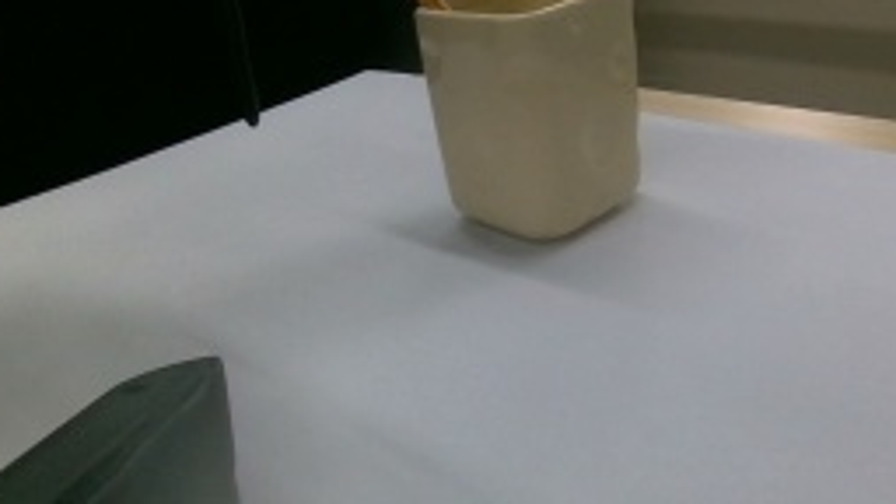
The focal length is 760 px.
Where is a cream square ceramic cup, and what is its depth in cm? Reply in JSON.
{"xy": [530, 47], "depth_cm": 31.8}
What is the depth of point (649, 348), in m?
0.296
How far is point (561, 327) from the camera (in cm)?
31.6
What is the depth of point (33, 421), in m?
0.309
